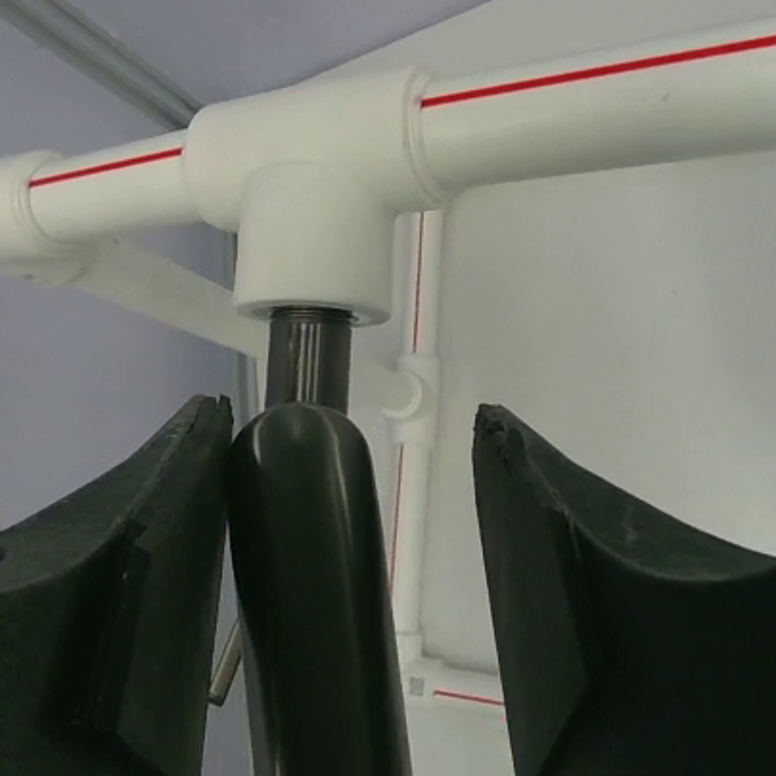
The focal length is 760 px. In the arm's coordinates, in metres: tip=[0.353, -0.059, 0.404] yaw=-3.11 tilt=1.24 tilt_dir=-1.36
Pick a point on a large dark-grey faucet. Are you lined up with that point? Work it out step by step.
Large dark-grey faucet: pixel (309, 547)
Going straight down, the gripper lands at: (360, 412)
Offset right in the picture ≈ 0.001 m
Offset up in the picture ≈ -0.026 m
Picture right, in the arm's axes = (cos(yaw), sin(yaw)) = (cos(-3.11), sin(-3.11)) = (-1.000, -0.032)
Picture up, in the arm's axes = (-sin(yaw), cos(yaw)) = (0.032, -1.000)
Move = offset right × picture right + offset up × picture up = 0.001 × (-1.000, -0.032) + (-0.026) × (0.032, -1.000) = (-0.002, 0.026) m
New position = tip + move = (0.353, -0.059) + (-0.002, 0.026) = (0.351, -0.033) m
Distance to move = √((-0.002)² + 0.026²) = 0.026 m
Lined up (within 0.02 m)? 0.026 ≥ 0.02, so no
